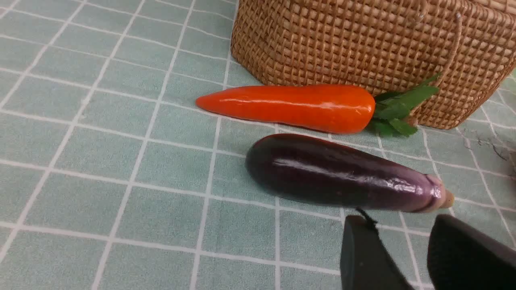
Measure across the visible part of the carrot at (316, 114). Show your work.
Physical size: about 3.7 cm
Edges: (315, 85), (317, 130)
Size in the image = sqrt((317 - 315)^2 + (130 - 85)^2) = 45 px
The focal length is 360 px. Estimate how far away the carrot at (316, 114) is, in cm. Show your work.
Depth = focal length * physical size / size in the image = 360 * 3.7 / 45 = 29.6 cm
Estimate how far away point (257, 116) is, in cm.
28.4
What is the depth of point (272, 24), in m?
0.295
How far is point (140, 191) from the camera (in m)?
0.221
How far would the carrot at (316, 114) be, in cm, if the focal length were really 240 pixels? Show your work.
Depth = focal length * physical size / size in the image = 240 * 3.7 / 45 = 19.7 cm
